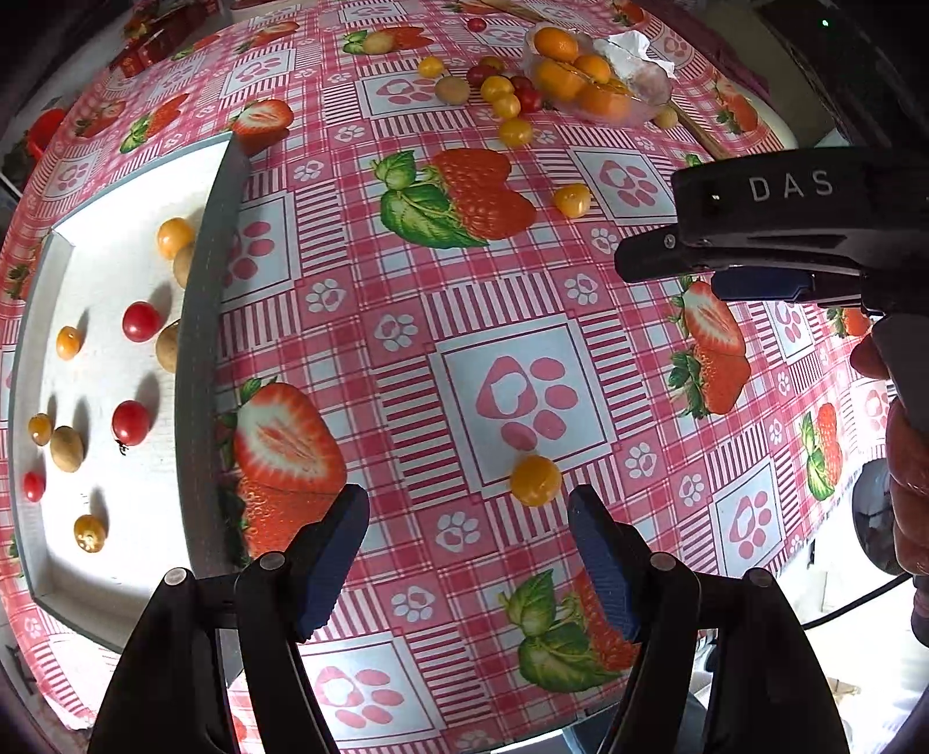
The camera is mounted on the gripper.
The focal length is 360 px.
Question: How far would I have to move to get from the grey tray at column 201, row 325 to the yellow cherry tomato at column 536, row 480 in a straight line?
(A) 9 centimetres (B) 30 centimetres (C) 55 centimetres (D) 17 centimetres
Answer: D

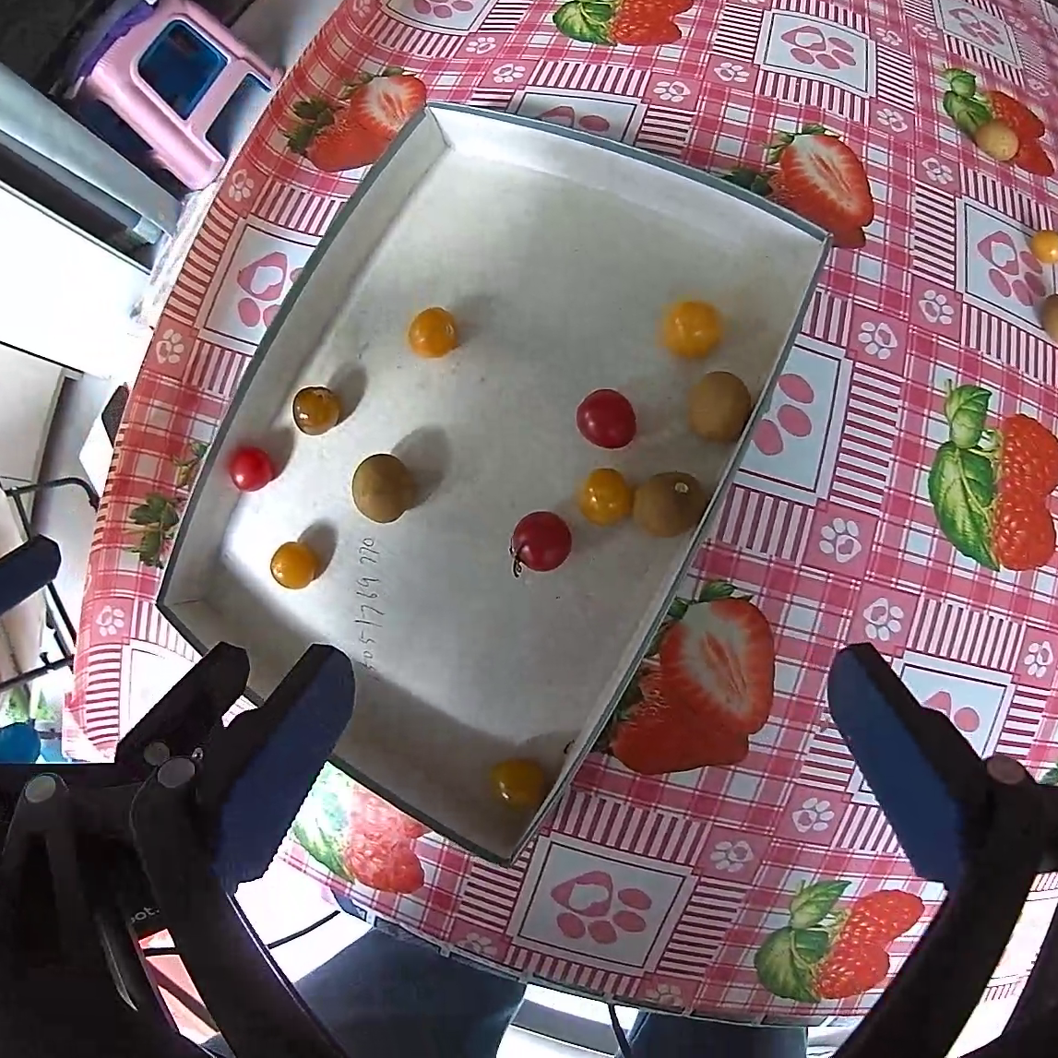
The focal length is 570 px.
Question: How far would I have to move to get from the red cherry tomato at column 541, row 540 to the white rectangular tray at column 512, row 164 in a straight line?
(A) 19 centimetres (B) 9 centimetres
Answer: A

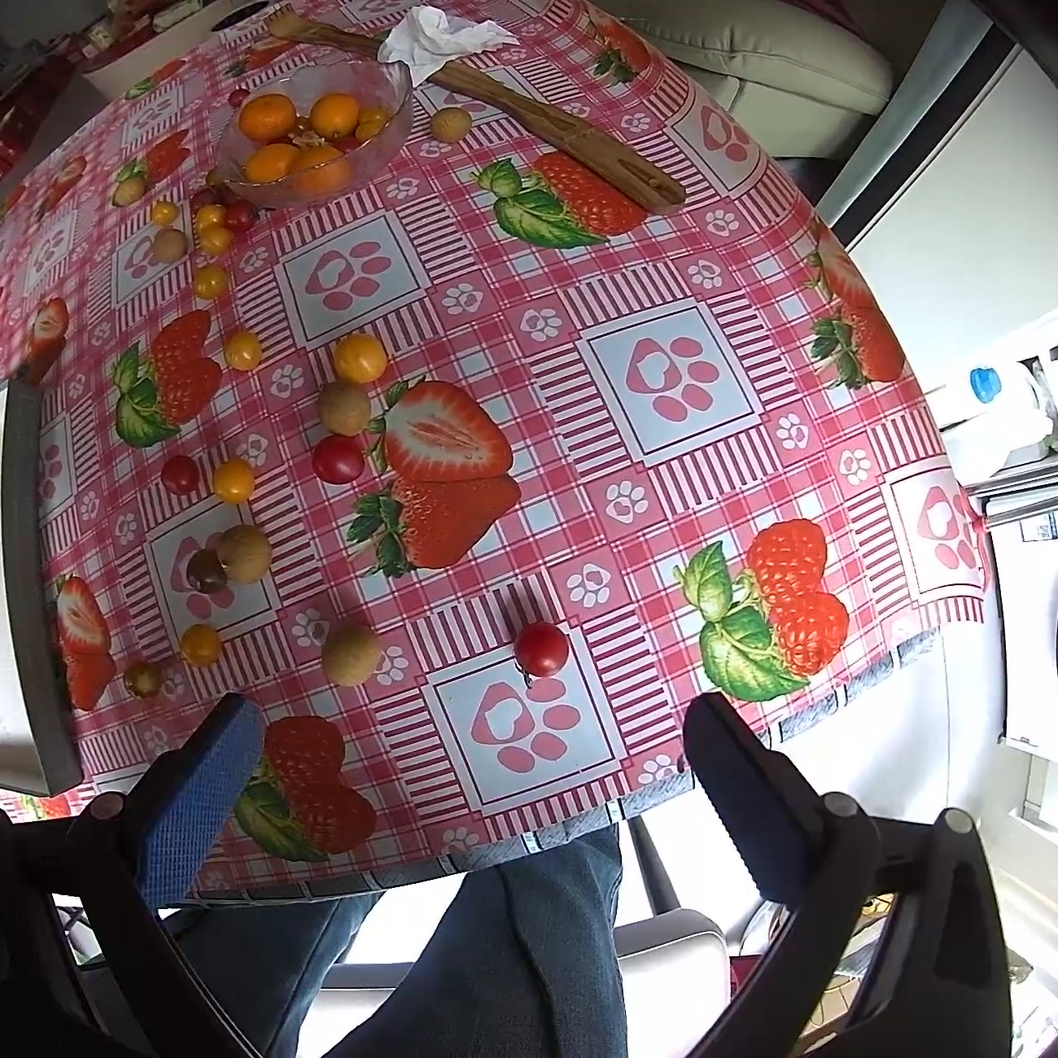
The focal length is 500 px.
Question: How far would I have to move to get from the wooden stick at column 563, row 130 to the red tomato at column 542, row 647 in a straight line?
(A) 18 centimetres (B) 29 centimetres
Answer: B

